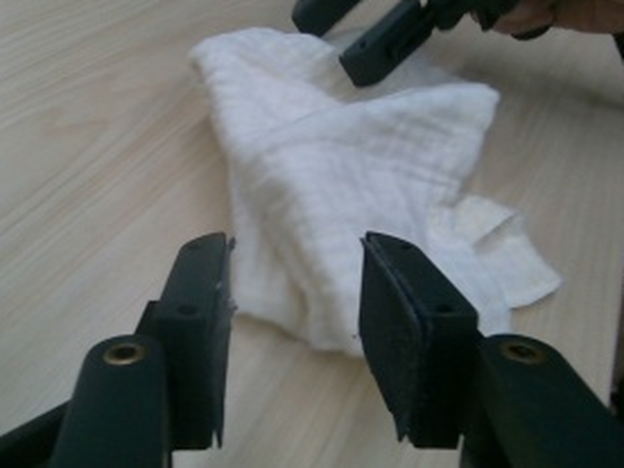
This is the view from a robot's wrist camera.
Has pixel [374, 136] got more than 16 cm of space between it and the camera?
Yes
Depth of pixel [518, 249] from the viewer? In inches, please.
About 9.2 in
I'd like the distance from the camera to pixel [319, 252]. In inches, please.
About 6.7 in
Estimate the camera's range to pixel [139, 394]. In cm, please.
About 5.9 cm
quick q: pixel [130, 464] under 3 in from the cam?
Yes
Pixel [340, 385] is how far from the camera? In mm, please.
About 173 mm
